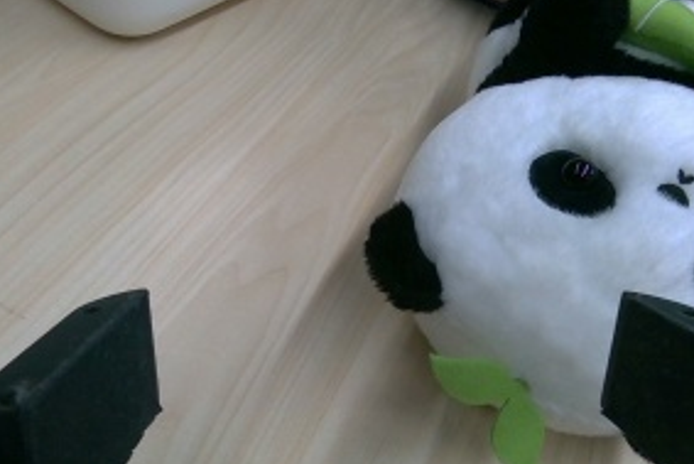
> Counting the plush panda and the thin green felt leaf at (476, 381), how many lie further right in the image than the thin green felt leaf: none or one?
one
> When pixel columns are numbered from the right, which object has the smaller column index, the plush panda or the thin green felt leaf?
the plush panda
